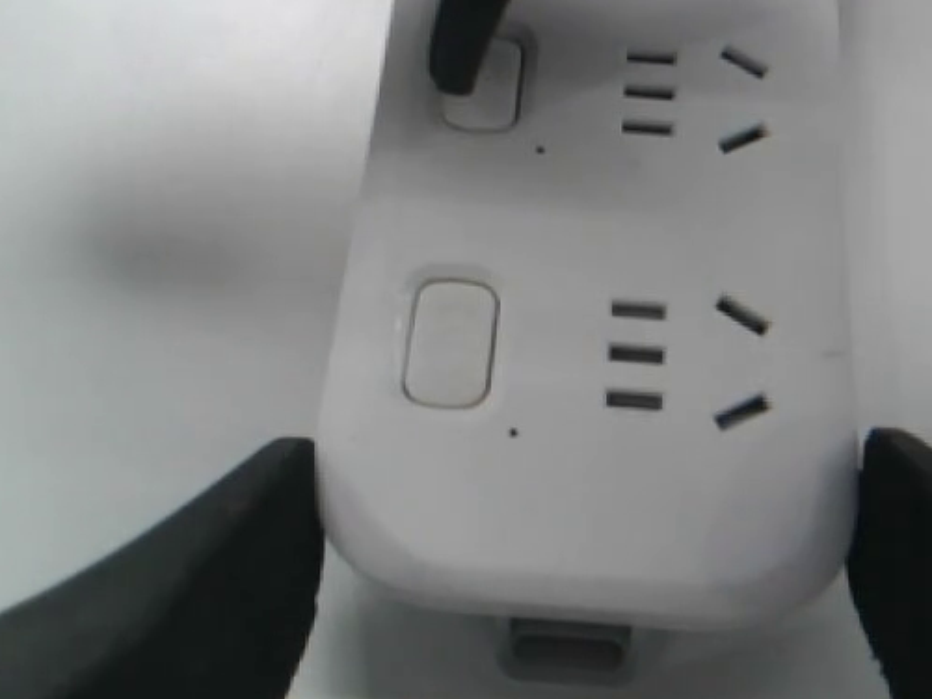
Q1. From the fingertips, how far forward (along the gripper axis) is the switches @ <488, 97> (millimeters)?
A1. 22 millimeters

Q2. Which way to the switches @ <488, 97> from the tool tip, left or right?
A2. left

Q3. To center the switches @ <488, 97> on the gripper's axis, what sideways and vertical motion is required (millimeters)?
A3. 14 millimeters left, then 54 millimeters up

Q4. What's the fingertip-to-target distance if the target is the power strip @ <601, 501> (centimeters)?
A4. 1.9 centimeters

